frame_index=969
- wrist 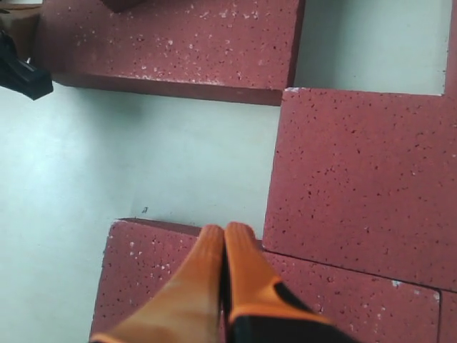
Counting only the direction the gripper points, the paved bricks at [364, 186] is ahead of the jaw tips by 11.0 centimeters.
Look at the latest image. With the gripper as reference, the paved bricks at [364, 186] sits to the right.
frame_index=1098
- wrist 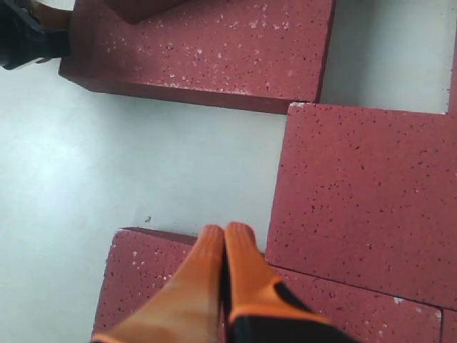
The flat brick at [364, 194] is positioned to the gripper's right.
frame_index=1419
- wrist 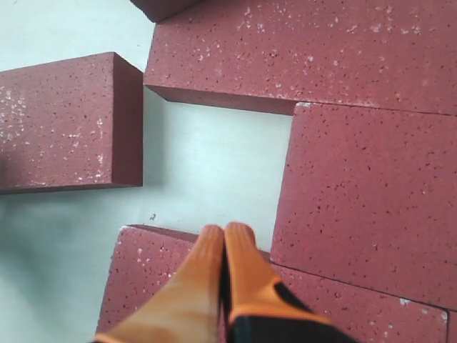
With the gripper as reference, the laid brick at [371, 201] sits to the right.
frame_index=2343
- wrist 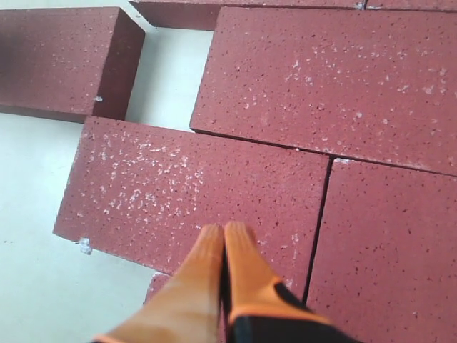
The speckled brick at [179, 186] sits 18.8 centimeters from the gripper's fingertips.
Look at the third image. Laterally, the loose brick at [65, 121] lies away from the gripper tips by 14.3 centimeters to the left.
